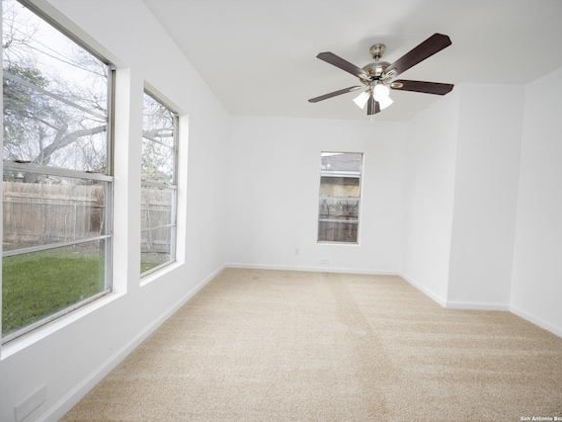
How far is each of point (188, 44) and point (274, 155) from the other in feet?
7.67

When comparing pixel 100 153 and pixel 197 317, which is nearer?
pixel 100 153

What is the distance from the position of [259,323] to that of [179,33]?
287 cm

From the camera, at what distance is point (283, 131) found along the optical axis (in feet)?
14.9

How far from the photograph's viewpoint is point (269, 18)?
202 centimetres

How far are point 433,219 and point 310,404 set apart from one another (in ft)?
9.71

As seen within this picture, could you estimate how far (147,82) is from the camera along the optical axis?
2.10m

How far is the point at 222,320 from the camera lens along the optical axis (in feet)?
8.41

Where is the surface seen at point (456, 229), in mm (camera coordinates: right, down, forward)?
(2189, 234, 2985)

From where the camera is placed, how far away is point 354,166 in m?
4.62

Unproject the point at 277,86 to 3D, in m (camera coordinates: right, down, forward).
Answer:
(-0.04, -1.63, 3.25)

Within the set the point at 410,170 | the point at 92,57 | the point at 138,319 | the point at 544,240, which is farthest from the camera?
the point at 410,170

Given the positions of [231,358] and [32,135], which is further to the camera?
[231,358]

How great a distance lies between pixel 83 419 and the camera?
139 centimetres

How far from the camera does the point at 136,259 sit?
2.04 m

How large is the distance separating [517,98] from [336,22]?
8.33 ft

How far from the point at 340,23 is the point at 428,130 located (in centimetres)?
242

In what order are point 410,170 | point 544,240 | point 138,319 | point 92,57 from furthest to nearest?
1. point 410,170
2. point 544,240
3. point 138,319
4. point 92,57

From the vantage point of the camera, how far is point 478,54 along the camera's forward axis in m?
2.33

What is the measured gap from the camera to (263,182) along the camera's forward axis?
15.1 feet

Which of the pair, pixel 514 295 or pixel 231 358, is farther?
pixel 514 295

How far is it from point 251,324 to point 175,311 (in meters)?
0.87

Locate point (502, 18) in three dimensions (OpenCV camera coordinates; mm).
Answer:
(1722, -1494, 1855)
